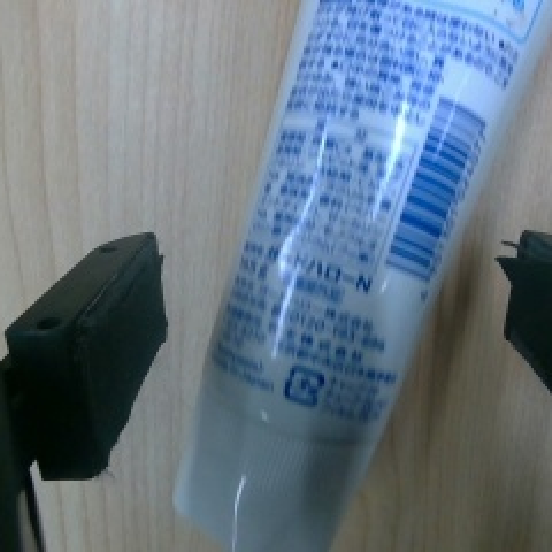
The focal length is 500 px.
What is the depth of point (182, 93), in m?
0.125
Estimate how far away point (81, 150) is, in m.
0.131
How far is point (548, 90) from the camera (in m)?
0.114
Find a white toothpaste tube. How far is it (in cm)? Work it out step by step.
Location: (410, 70)
Edge pixels: (250, 212), (436, 291)
Size in the image = √((436 − 250)² + (291 − 212)²) = 202 px
Physical size ≈ 3.9 cm
Distance from the camera = focal length × physical size ÷ size in the image = 500 × 3.9 ÷ 202 = 9.7 cm
